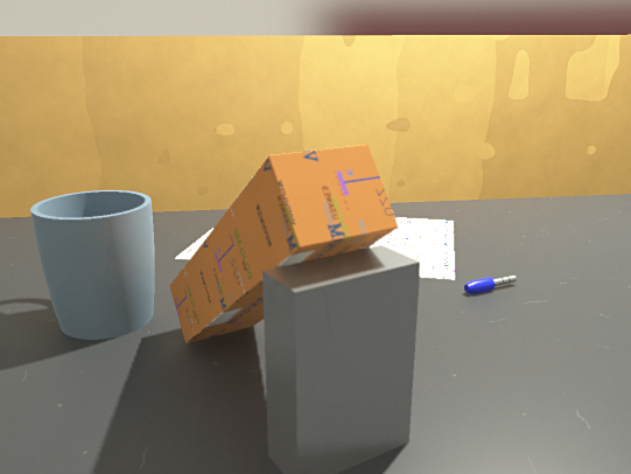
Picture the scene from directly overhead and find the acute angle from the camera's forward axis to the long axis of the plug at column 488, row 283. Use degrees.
64
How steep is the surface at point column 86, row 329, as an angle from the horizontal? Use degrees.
81
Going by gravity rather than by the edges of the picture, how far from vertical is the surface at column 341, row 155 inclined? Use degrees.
37
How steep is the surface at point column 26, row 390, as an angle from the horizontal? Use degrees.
0
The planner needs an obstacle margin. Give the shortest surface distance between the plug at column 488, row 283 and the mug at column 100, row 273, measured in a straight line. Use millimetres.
279
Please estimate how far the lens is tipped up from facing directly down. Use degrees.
72
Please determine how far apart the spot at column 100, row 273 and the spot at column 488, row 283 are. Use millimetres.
340
